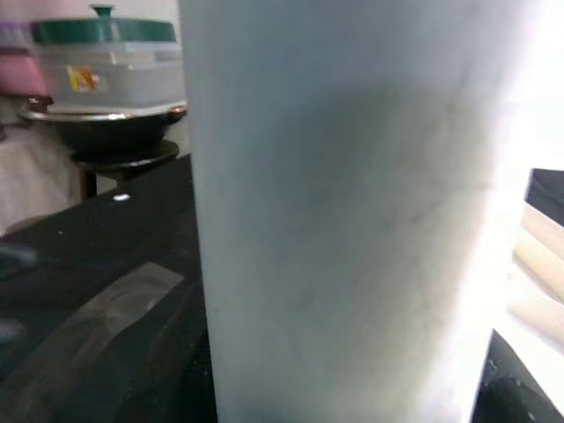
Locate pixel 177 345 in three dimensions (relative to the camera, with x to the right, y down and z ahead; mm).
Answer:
(-18, 24, 63)

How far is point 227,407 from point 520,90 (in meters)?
0.07

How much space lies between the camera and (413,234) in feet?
0.16

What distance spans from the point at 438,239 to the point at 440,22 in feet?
0.09

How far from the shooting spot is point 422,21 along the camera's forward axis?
0.04 meters

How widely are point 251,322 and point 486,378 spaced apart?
4.2 cm

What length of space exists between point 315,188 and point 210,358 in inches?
1.50

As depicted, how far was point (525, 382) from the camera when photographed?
0.198ft

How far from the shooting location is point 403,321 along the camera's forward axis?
0.173 feet

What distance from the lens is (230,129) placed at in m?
0.05

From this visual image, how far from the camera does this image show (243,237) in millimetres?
53

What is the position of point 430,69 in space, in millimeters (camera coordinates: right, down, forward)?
(17, -16, 40)

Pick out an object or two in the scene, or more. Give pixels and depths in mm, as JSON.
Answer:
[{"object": "held leg", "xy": [343, 220], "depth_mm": 47}]

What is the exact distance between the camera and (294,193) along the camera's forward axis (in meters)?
0.05

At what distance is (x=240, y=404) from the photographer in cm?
6.0
